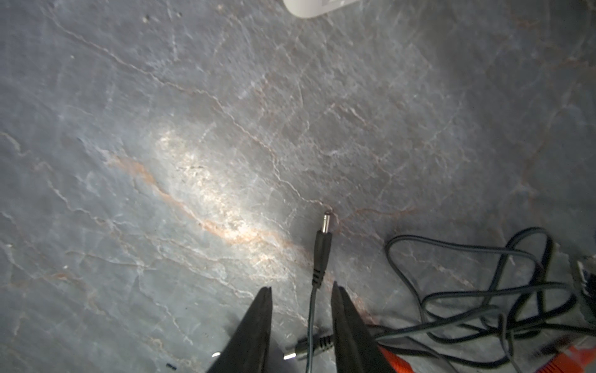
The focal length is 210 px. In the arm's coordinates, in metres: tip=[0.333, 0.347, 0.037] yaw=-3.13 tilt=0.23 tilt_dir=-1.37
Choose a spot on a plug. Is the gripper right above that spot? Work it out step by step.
Plug: pixel (323, 235)
Where the gripper would land: (300, 265)
Gap right in the image ~ 0.012 m
Gap up in the image ~ 0.020 m
Image right, in the arm's axes = (cos(yaw), sin(yaw)) = (cos(-3.13), sin(-3.13)) = (-1.000, -0.012)
Image up, in the arm's axes = (-sin(yaw), cos(yaw)) = (0.012, -1.000)
Move = gap right * image right + gap up * image up = 0.012 * (-1.000, -0.012) + 0.020 * (0.012, -1.000) = (-0.012, -0.020) m
New position = tip + move = (0.333, 0.347) + (-0.012, -0.020) = (0.321, 0.327) m
Distance to move = sqrt((-0.012)**2 + (-0.020)**2) = 0.023 m
Lined up (within 0.02 m)? 0.023 >= 0.02, so no
